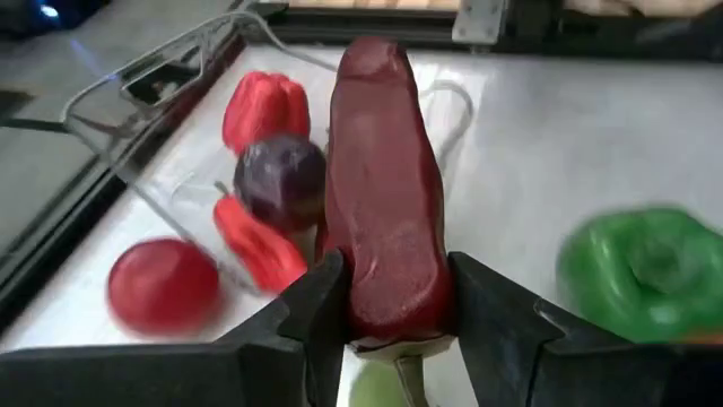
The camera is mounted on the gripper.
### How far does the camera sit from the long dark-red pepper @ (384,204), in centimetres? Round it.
11 centimetres

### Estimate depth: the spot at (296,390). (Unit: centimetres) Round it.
5 centimetres

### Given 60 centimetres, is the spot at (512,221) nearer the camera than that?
yep

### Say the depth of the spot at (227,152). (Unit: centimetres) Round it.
36 centimetres

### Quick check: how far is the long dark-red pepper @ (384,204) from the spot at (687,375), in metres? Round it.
0.08 metres

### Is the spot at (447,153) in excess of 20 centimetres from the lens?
yep

